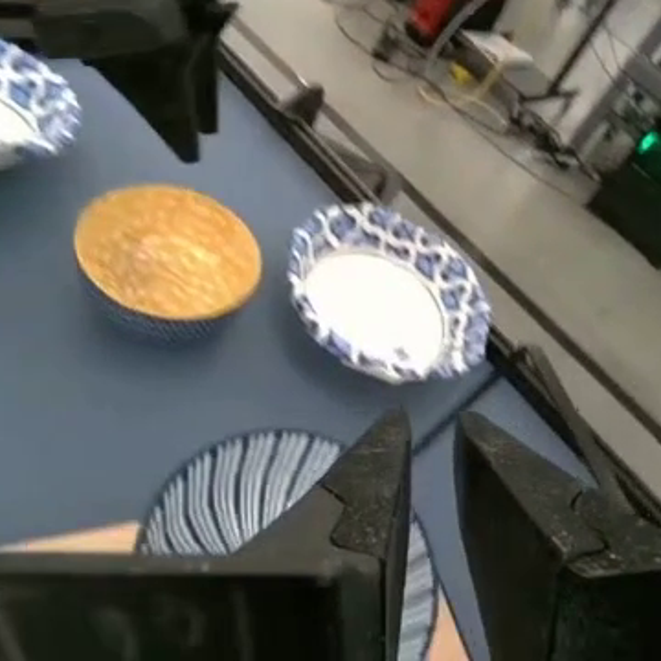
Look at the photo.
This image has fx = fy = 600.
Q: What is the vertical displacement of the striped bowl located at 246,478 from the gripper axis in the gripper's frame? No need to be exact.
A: 4 inches down
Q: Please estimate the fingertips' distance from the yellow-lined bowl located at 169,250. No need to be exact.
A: 15 inches
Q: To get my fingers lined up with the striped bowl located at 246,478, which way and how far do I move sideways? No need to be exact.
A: 3 inches left
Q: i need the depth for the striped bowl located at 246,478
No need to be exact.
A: 10 inches
